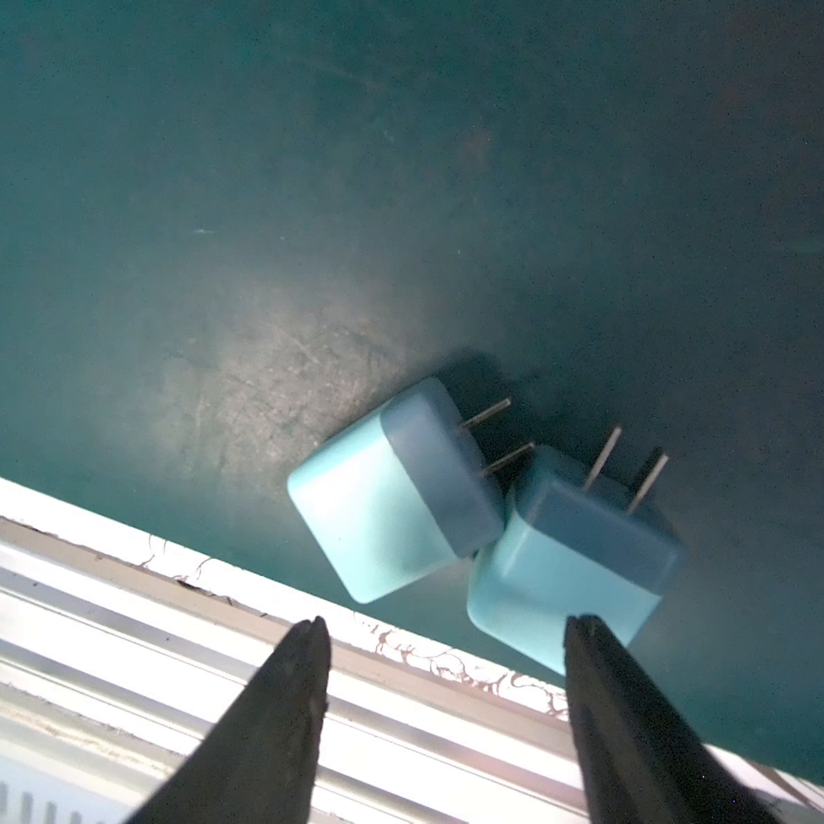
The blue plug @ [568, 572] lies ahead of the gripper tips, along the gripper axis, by 1.0 in.
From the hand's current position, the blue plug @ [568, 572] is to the right.
